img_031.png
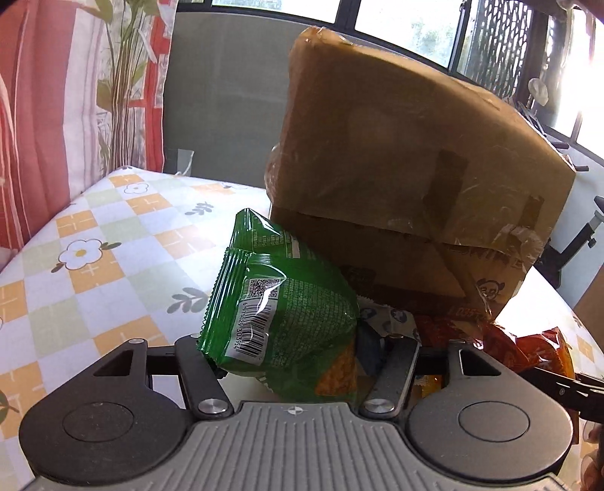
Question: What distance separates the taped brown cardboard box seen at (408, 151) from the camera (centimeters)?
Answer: 17.8

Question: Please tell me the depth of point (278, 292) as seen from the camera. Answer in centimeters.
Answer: 11.1

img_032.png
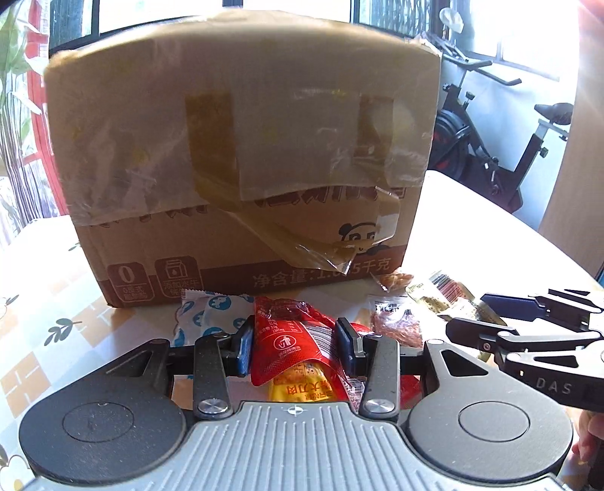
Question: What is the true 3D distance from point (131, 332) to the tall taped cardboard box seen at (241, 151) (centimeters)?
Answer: 17.0

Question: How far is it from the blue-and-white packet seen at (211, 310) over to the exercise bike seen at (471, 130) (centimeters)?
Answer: 158.3

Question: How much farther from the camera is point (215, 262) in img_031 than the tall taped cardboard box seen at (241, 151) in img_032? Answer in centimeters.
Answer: 11.3

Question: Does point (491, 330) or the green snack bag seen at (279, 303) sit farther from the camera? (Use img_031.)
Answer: point (491, 330)

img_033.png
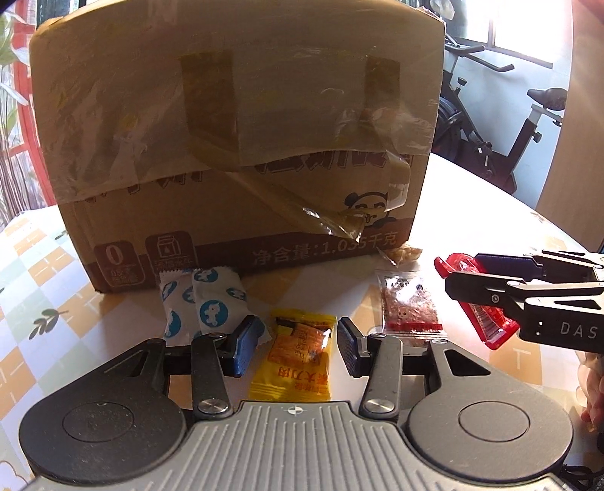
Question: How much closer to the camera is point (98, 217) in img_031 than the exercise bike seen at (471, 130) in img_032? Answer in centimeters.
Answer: 94.5

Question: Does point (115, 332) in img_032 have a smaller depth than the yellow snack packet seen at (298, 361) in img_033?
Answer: No

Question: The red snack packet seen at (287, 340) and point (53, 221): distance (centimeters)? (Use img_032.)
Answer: 50.5

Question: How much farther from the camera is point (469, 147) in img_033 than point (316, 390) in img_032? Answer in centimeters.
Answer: 107.4

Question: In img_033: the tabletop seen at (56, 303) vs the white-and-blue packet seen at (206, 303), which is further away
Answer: tabletop

